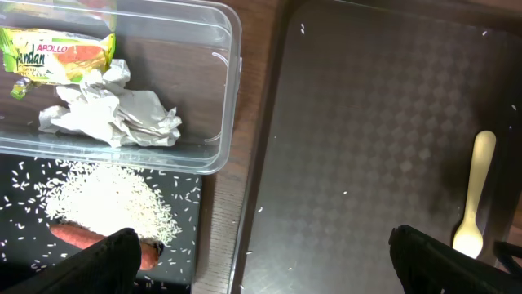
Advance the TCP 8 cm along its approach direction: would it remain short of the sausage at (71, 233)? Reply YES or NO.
YES
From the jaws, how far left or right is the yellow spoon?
right 23.8 cm
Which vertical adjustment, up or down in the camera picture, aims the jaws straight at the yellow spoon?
down
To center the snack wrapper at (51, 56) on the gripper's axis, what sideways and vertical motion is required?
left 22.3 cm; up 3.6 cm
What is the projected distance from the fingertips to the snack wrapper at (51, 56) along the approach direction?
approx. 21.9 cm
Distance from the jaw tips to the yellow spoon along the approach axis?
approx. 15.6 cm
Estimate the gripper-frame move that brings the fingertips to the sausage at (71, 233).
left 22.6 cm; down 15.6 cm; forward 16.2 cm
